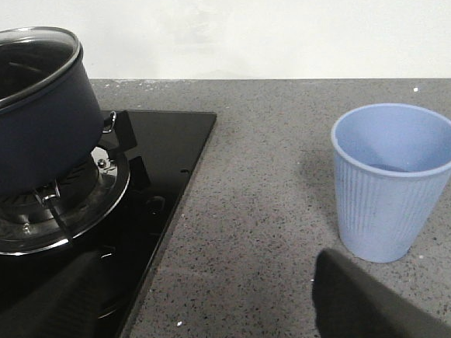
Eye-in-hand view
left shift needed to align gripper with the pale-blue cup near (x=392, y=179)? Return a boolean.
false
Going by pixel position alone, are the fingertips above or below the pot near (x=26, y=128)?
below
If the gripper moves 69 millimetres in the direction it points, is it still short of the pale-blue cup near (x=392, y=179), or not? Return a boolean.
true
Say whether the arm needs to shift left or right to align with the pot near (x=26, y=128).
left
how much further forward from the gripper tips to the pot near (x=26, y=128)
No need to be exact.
19 centimetres
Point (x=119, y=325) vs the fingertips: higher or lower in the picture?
lower
